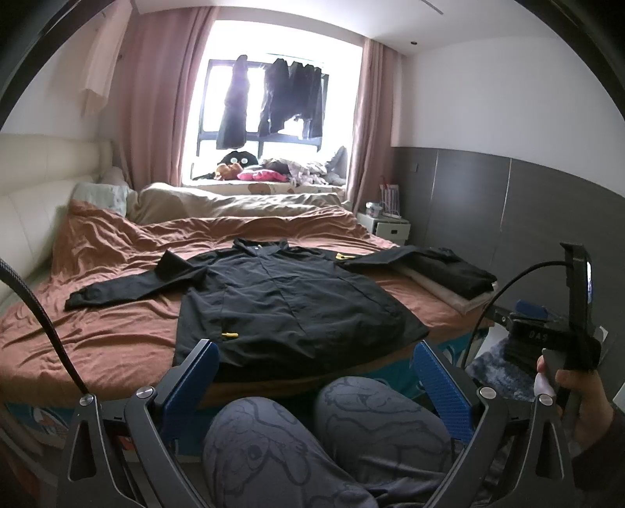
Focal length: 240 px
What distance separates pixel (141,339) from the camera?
15.4 in
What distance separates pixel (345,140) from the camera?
87.8 in
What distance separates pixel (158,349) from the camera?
14.8 in
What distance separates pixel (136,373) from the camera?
12.2 in
